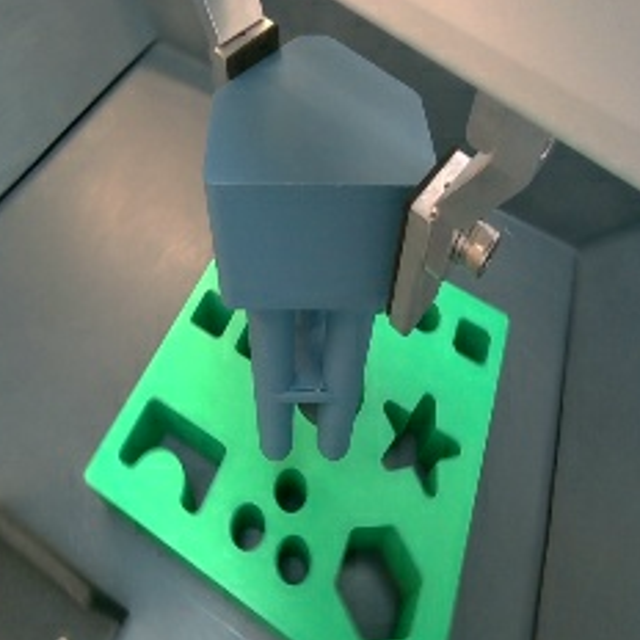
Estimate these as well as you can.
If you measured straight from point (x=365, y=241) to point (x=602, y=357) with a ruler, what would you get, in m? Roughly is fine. 0.32 m
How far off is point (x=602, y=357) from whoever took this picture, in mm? 365 mm
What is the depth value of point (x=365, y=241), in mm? 132 mm
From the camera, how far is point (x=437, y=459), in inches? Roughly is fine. 13 in
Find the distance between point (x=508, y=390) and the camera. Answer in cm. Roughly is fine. 38 cm
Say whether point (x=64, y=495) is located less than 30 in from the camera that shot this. yes
